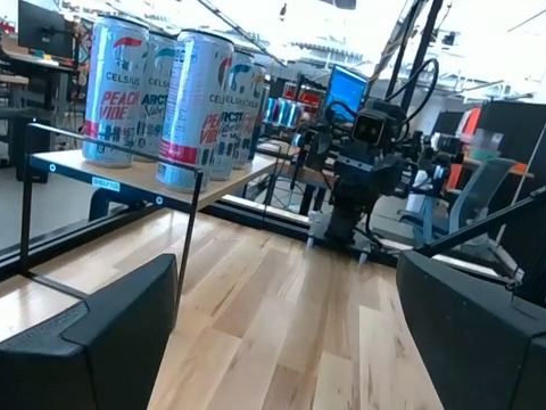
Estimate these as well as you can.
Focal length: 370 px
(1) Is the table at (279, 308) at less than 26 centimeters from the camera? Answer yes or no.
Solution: no
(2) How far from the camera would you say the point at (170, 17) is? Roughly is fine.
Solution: 393 centimeters
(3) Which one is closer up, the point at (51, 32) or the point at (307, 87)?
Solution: the point at (307, 87)
